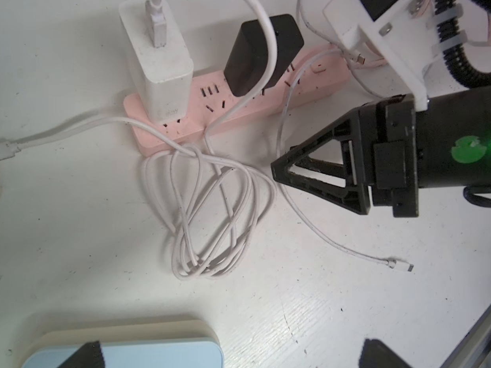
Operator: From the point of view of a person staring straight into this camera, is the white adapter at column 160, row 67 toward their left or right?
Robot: right
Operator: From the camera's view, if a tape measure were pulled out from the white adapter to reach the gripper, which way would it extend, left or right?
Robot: right
